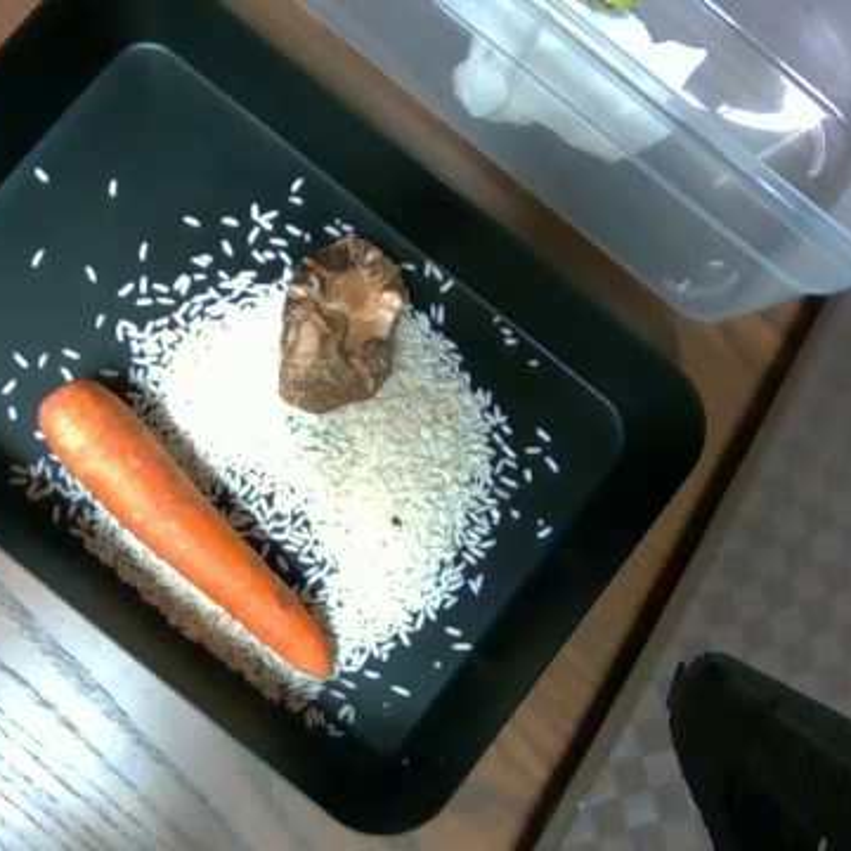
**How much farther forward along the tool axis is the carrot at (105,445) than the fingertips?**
15.3 centimeters.

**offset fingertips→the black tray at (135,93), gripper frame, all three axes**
Left: 6.8 centimeters / up: 5.8 centimeters / forward: 25.1 centimeters.

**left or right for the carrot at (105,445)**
Left.

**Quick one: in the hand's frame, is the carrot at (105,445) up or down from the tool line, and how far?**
Down: 4.4 centimeters.

